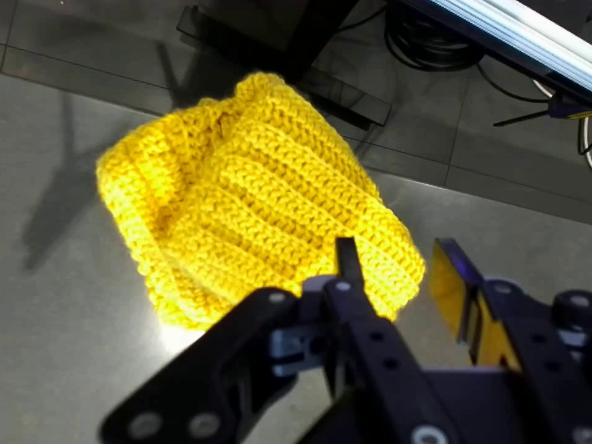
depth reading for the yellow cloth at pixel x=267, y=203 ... 10.7 inches
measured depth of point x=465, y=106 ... 48.8 inches
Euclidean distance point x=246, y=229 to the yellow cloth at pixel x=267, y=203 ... 0.8 inches
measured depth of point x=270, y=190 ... 10.6 inches
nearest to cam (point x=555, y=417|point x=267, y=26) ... Point x=555, y=417
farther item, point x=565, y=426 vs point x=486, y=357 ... Point x=486, y=357
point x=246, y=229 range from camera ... 10.6 inches
